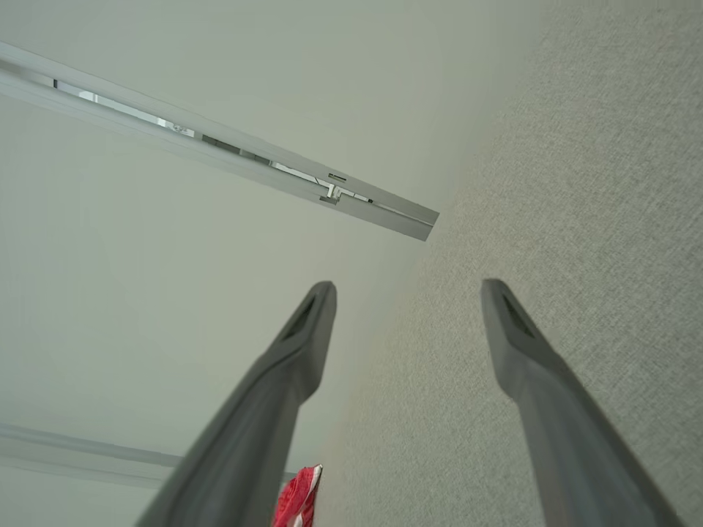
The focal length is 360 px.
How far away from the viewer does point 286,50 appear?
62.9 centimetres

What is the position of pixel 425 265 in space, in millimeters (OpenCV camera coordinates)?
(91, 3, 436)

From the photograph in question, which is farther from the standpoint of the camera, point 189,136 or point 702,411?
point 189,136

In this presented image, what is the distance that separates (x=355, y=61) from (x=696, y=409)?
2.189 ft

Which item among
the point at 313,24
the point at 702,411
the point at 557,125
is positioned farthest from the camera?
the point at 313,24

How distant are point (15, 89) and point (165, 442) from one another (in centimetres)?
98.1

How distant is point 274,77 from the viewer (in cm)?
65.2

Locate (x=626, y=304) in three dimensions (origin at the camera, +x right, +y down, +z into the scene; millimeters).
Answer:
(134, 20, 161)

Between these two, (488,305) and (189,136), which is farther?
(189,136)

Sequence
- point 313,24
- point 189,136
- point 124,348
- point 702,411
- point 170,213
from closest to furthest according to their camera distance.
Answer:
point 702,411 < point 313,24 < point 189,136 < point 170,213 < point 124,348

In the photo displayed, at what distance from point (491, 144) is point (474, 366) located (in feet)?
0.78

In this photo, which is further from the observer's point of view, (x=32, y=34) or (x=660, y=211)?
(x=32, y=34)

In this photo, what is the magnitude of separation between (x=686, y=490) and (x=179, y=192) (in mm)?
830

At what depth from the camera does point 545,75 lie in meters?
0.30

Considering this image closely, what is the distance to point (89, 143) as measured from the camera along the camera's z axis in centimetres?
72.2

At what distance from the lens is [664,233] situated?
152mm

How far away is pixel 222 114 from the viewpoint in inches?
27.08

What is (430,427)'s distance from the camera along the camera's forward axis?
0.29m

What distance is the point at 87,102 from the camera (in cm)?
68.8

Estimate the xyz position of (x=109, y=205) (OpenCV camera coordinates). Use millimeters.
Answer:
(-487, -118, 782)

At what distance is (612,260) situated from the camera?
0.573 ft

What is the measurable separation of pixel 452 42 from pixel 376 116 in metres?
0.18

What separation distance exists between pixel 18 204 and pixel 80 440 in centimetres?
76.6
